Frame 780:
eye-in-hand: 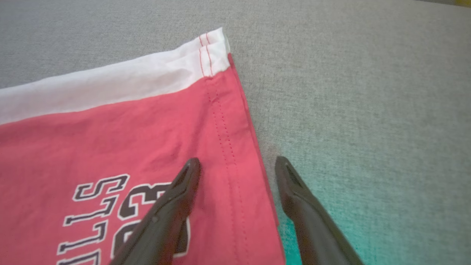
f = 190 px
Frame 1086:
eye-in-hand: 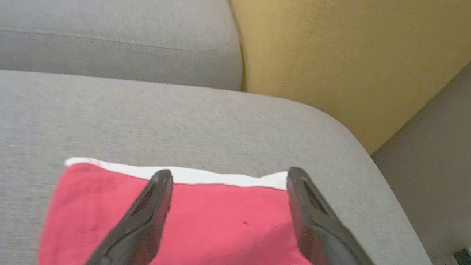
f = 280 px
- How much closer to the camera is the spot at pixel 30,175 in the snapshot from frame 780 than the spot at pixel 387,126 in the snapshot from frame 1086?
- 0.434 meters.
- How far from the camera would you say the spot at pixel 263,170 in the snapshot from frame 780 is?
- 0.094 meters.
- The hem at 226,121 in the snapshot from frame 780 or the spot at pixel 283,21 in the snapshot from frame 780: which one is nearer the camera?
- The hem at 226,121 in the snapshot from frame 780.
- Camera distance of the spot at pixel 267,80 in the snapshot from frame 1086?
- 0.446 meters.
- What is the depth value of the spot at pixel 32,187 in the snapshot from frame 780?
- 0.090 meters.
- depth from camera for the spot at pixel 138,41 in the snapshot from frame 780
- 0.158 meters.
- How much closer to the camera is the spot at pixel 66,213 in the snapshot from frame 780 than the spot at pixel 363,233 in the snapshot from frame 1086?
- 0.151 meters.
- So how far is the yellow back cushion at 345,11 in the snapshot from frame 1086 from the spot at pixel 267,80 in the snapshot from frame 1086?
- 0.143 meters.
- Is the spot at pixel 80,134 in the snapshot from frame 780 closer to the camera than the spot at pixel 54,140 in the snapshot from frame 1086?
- Yep.
